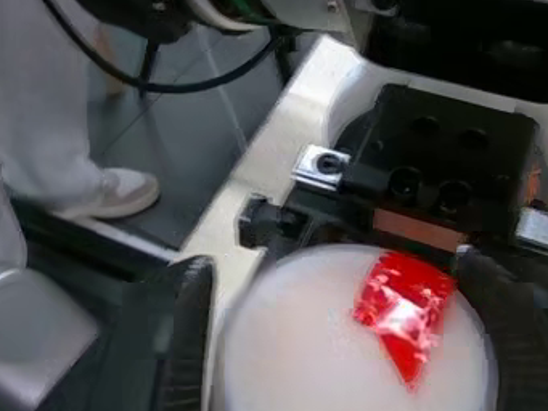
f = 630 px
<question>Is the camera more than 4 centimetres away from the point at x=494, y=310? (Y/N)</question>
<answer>Y.</answer>
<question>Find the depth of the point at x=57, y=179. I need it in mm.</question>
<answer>1056 millimetres.</answer>
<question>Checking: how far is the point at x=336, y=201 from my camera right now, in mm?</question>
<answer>129 millimetres.</answer>
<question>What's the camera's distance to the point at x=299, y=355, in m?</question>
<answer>0.090 metres.</answer>
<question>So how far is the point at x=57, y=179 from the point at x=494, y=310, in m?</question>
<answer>1.046 metres.</answer>
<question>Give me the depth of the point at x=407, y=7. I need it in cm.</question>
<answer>9.8 centimetres.</answer>
